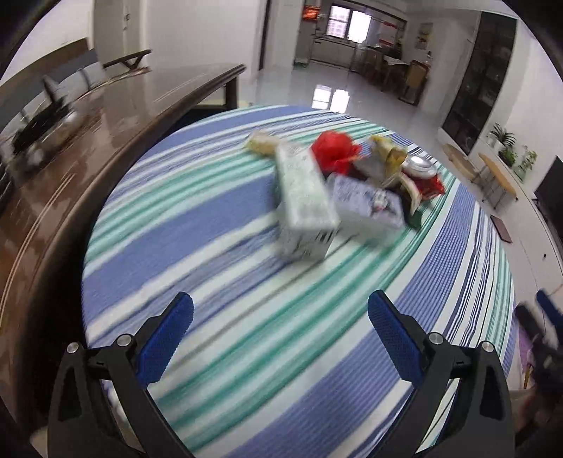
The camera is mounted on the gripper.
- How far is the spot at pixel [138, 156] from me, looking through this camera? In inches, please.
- 10.1 inches
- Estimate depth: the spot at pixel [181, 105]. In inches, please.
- 13.6 inches
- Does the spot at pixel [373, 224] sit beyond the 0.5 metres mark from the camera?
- no
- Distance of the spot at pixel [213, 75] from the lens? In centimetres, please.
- 49.3 centimetres
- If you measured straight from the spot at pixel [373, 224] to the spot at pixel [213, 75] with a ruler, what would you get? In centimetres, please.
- 62.1 centimetres
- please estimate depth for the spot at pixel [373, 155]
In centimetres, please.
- 25.3 centimetres
